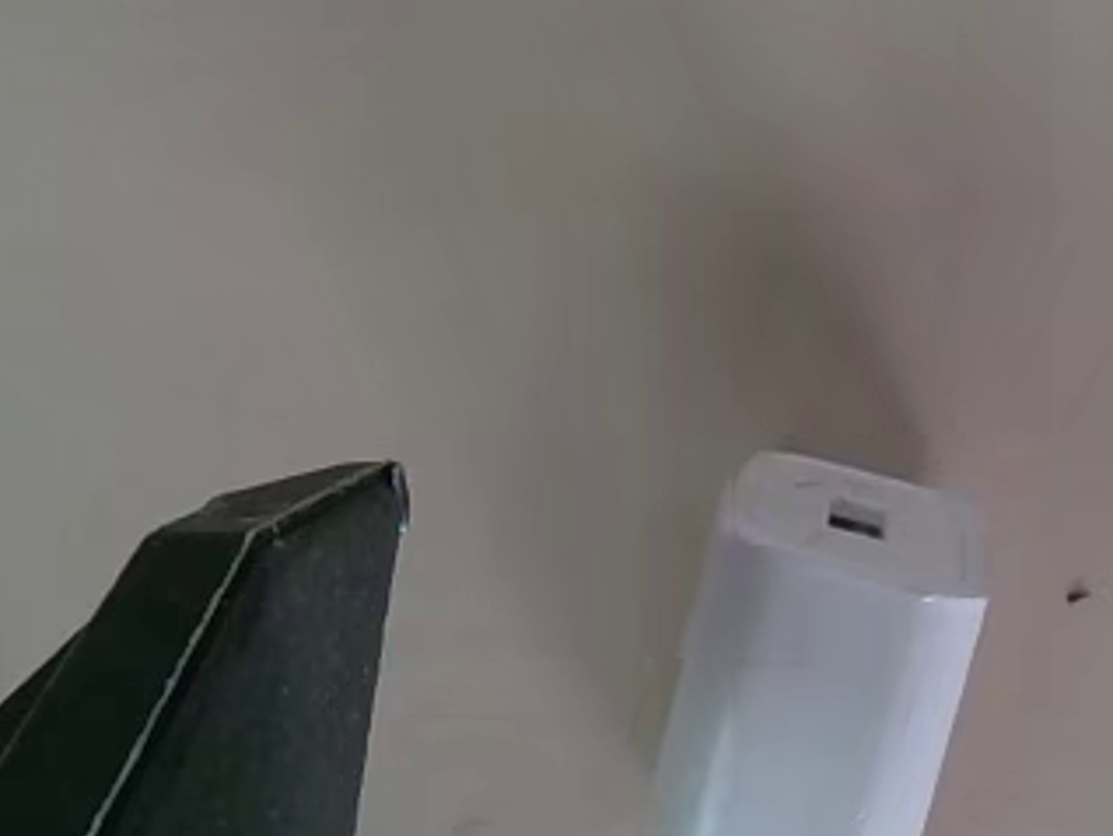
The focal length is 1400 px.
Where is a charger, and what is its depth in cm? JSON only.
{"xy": [803, 816], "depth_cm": 13.0}
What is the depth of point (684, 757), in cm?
13.3
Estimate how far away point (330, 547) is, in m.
0.09
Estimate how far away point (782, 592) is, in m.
0.13
